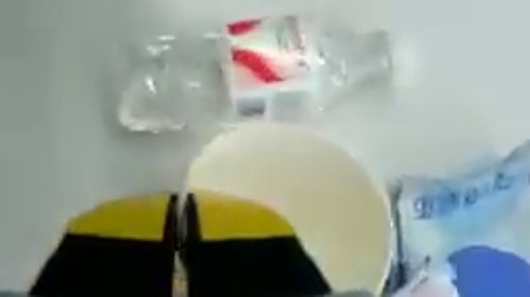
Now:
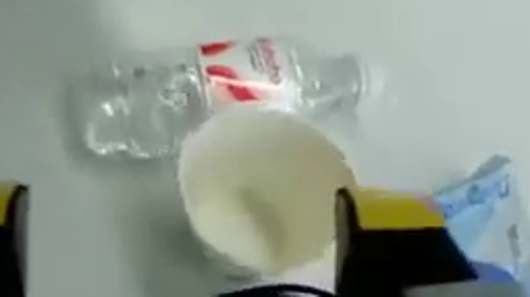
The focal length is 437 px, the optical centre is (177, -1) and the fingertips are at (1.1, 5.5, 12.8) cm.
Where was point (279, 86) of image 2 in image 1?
[305, 66]
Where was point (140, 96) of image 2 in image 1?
[174, 72]
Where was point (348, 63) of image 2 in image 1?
[379, 37]
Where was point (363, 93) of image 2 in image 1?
[394, 68]
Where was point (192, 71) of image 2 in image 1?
[222, 47]
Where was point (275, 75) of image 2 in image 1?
[301, 55]
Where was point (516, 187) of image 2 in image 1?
out of view
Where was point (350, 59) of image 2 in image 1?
[381, 34]
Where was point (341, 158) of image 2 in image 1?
[351, 159]
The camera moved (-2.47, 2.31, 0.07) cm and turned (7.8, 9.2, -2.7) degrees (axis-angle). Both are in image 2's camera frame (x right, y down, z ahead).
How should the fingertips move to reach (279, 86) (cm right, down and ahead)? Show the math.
Match in image 1: (305, 66)
Lens distortion: small
Without the rotation = (305, 66) rotated by (-7.8, -9.2, 2.7) degrees = (230, 130)
Shift in x = 230 - 279 = -49 px
Pixels from centre = 230 - 177 = 53 px
Depth = (focal length × move right - pixels from centre × move ahead) / shift = (437 × (-2.47) - 53 × 0.07) / (-49) = (-1079.39 - 3.71) / (-49) = -1083.1 / (-49) = 22.1 cm
Right of the camera ≈ 5.3 cm
Down from the camera ≈ 4.5 cm
From the fingertips = (right, down, depth) - fingertips = (5.3, 4.5, 22.1) - (1.1, 5.5, 12.8) = (4.2, -1.0, 9.3) cm
If I closed now, would that point be between the fingertips? no
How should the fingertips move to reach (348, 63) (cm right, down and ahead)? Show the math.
Match in image 1: (379, 37)
Lens distortion: too large to triangulate
Depth by eye ≈ 24.0 cm
Right of the camera ≈ 10.0 cm
Down from the camera ≈ 3.7 cm
From the fingertips = (right, down, depth) - fingertips = (10.0, 3.7, 24.0) - (1.1, 5.5, 12.8) = (8.9, -1.8, 11.2) cm
If I closed now, would that point be between the fingertips? no
